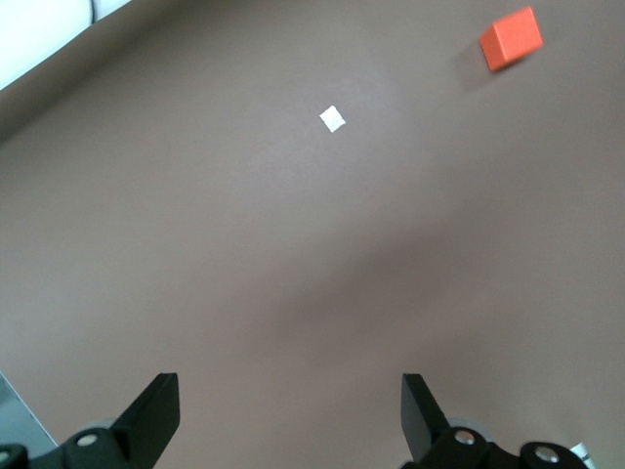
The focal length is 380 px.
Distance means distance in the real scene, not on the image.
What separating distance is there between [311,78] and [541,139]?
1.090ft

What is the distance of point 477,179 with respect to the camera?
537 mm

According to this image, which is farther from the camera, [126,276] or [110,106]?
[126,276]

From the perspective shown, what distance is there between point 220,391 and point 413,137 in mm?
494

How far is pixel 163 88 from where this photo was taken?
53.4cm

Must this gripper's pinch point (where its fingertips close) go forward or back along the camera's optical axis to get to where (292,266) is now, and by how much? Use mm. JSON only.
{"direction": "forward", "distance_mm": 406}

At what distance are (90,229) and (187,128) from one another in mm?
217

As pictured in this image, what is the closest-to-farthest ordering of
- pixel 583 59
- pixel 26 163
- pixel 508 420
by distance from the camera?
pixel 583 59 → pixel 26 163 → pixel 508 420

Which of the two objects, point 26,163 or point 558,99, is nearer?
point 558,99

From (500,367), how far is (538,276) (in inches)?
6.06

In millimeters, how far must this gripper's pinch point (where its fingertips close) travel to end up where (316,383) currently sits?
469

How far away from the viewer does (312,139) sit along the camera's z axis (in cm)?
53.8

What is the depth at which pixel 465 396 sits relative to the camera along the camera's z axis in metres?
0.59

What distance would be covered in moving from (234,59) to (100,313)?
44.1cm

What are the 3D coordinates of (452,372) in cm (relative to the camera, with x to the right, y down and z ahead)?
(21.4, 20.9, 58.8)

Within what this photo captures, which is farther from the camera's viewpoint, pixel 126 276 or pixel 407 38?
pixel 126 276

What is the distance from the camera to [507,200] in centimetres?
54.0

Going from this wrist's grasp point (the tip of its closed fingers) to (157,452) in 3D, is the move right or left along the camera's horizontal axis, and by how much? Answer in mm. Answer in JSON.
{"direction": "left", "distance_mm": 44}

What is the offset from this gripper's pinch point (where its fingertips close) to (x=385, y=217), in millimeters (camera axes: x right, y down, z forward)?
(111, -93, 388)

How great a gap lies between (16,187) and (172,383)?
59.6cm

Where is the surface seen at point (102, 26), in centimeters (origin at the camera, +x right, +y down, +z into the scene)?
(-29.3, -29.0, 51.4)

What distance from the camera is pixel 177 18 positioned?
20.37 inches

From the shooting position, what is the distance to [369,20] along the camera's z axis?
507 millimetres

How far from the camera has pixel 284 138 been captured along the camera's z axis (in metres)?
0.54

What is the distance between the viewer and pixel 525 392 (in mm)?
589

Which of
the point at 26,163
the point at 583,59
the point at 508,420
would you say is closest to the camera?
the point at 583,59

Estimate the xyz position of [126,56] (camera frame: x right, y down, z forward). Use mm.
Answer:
(-267, -257, 529)
